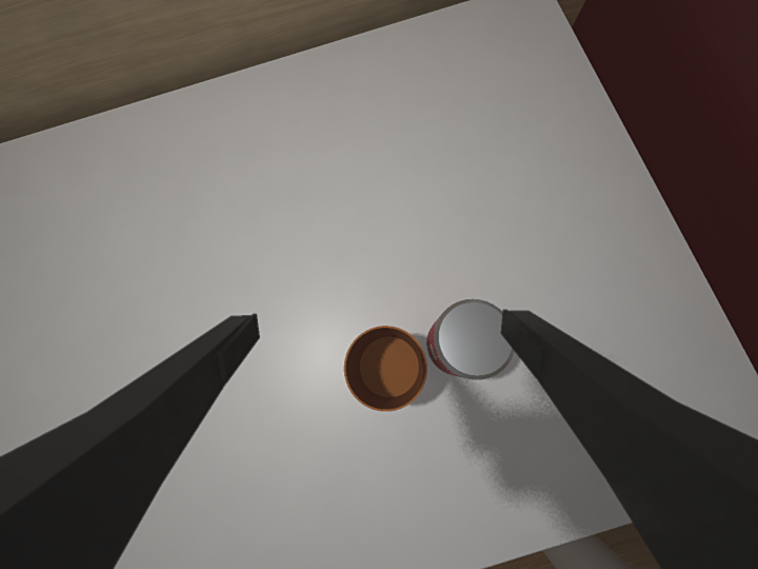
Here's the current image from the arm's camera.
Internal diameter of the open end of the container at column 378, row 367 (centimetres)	7.4
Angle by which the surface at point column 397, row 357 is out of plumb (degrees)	90
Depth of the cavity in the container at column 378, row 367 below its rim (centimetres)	10.0
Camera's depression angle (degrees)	77
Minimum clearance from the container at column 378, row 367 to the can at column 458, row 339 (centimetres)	1.1
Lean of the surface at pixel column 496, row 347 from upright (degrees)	90
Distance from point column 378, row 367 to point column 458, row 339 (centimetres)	13.6
